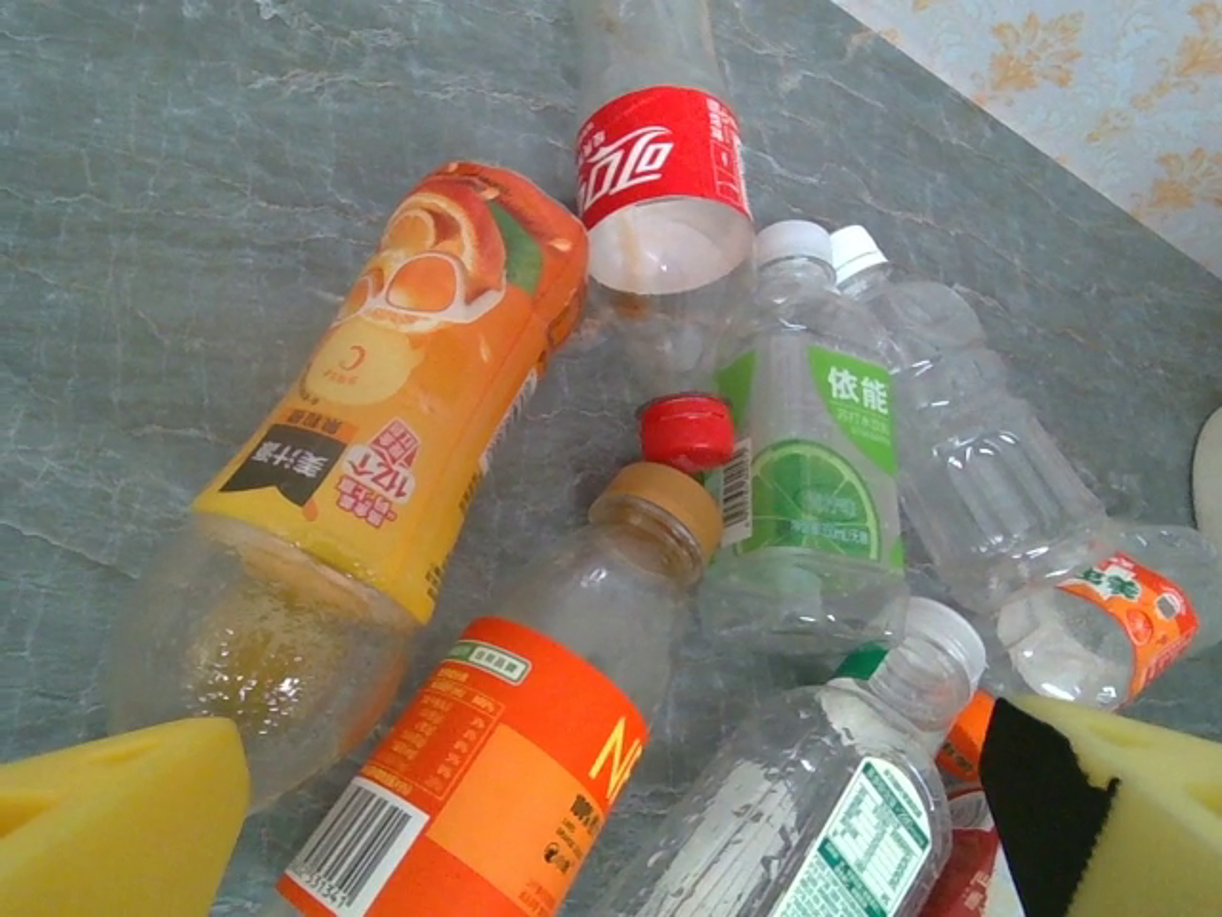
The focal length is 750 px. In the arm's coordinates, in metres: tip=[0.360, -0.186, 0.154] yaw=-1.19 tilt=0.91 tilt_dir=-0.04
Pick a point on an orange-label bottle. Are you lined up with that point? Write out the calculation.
Orange-label bottle: pixel (472, 812)
Spot straight below the gripper: (430, 739)
Error right in the image: about 0.007 m
Error up in the image: about -0.015 m
Image right, in the arm's axes = (cos(yaw), sin(yaw)) = (cos(-1.19), sin(-1.19)) = (0.372, -0.928)
Image up, in the arm's axes = (-sin(yaw), cos(yaw)) = (0.928, 0.372)
Move = error right * image right + error up * image up = 0.007 * (0.372, -0.928) + (-0.015) * (0.928, 0.372) = (-0.011, -0.012) m
Target = tip + move = (0.360, -0.186) + (-0.011, -0.012) = (0.349, -0.198) m
Length of the move = sqrt((-0.011)^2 + (-0.012)^2) = 0.016 m
Lined up (within 0.02 m)? 0.016 < 0.02, so yes
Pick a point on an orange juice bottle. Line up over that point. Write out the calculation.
Orange juice bottle: pixel (277, 612)
Spot straight below the gripper: (430, 739)
Error right in the image: about -0.036 m
Error up in the image: about 0.025 m
Image right, in the arm's axes = (cos(yaw), sin(yaw)) = (cos(-1.19), sin(-1.19)) = (0.372, -0.928)
Image up, in the arm's axes = (-sin(yaw), cos(yaw)) = (0.928, 0.372)
Move = error right * image right + error up * image up = -0.036 * (0.372, -0.928) + 0.025 * (0.928, 0.372) = (0.010, 0.043) m
Target = tip + move = (0.360, -0.186) + (0.010, 0.043) = (0.370, -0.143) m
Length of the move = sqrt(0.010^2 + 0.043^2) = 0.044 m
Lined up before moving (within 0.02 m)? 0.044 >= 0.02, so no
